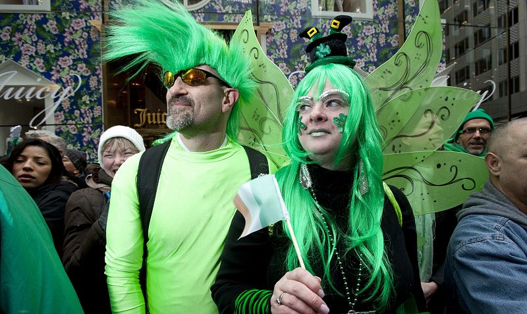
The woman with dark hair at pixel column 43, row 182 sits 1.8 meters from the camera.
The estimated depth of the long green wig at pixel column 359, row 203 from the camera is 1.2 meters.
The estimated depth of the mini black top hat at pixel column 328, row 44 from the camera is 1.3 meters.
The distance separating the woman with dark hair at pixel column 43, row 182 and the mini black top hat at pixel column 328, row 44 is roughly 1.1 meters.
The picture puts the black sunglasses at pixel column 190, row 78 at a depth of 1.5 meters.
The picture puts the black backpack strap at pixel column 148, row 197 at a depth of 1.4 meters.
